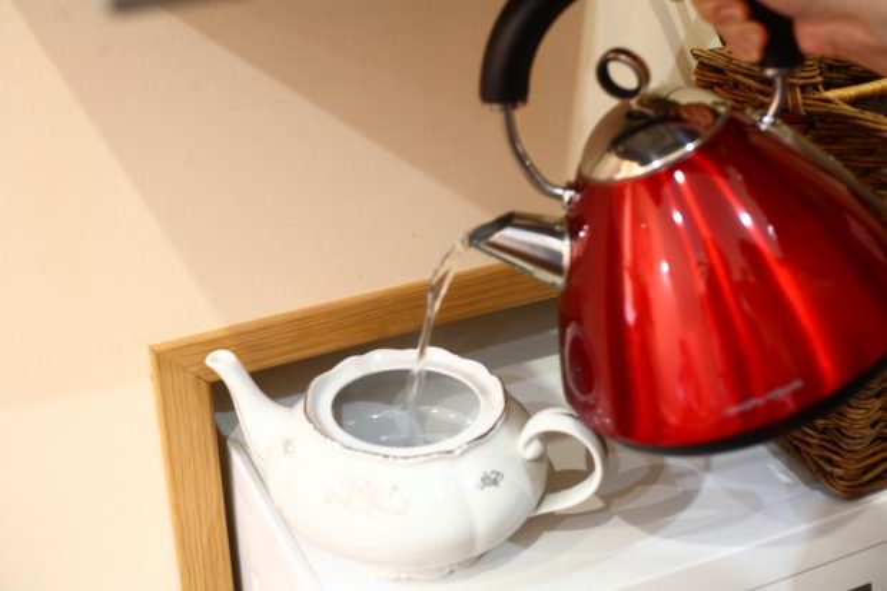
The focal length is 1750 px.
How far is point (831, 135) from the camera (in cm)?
115.1
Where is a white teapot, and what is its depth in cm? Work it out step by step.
Position in the image: (398, 471)
Edge pixels: (246, 440), (595, 485)
Size in pixels = sqrt((595 - 246)^2 + (485 - 440)^2) = 352 px
Actual size: about 22.0 cm
Distance from the camera = focal length * actual size / size in pixels = 1750 * 22.0 / 352 = 109.4 cm
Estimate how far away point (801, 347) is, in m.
0.92
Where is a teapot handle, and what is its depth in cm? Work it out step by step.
Position in the image: (538, 448)
Edge pixels: (547, 408), (578, 502)
Size in pixels = sqrt((578 - 547)^2 + (502 - 408)^2) = 99 px
Actual size: about 6.2 cm
Distance from the camera = focal length * actual size / size in pixels = 1750 * 6.2 / 99 = 109.6 cm
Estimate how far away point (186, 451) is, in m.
1.25
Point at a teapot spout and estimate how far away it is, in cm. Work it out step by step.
Position in the image: (251, 407)
Edge pixels: (219, 349), (272, 447)
Size in pixels = sqrt((272 - 219)^2 + (447 - 349)^2) = 111 px
Actual size: about 7.3 cm
Distance from the camera = focal length * actual size / size in pixels = 1750 * 7.3 / 111 = 115.1 cm
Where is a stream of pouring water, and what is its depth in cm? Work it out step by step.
Position in the image: (425, 335)
Edge pixels: (411, 442), (461, 238)
Size in pixels = sqrt((461 - 411)^2 + (442 - 238)^2) = 210 px
Actual size: about 14.0 cm
Distance from the camera = focal length * actual size / size in pixels = 1750 * 14.0 / 210 = 116.7 cm
